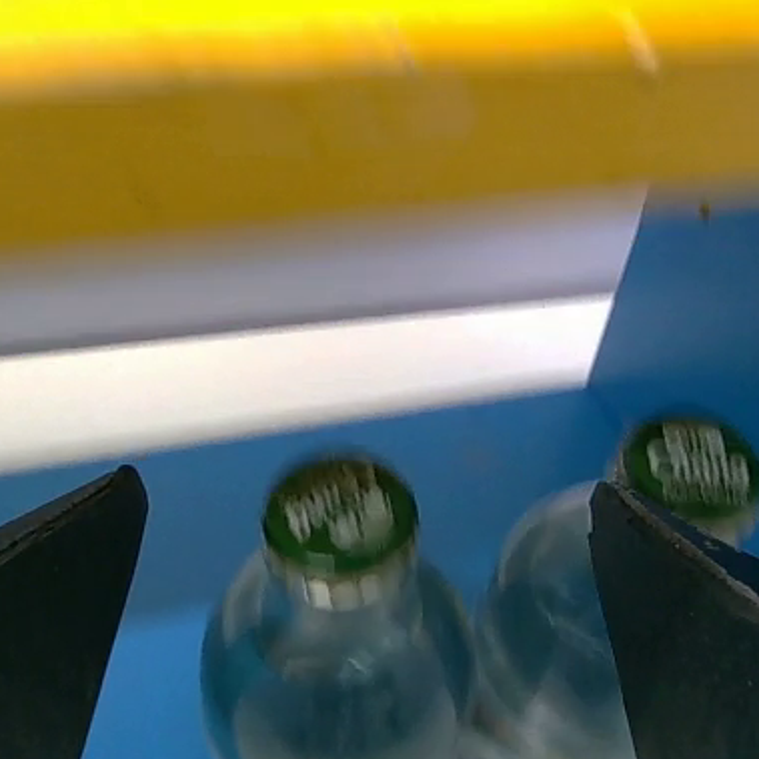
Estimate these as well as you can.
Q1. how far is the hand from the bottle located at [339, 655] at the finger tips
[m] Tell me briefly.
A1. The distance from the fingertips to the bottle located at [339, 655] is 0.031 m.

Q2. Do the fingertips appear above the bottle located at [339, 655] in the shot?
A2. Yes.

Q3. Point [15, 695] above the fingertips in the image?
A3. No.

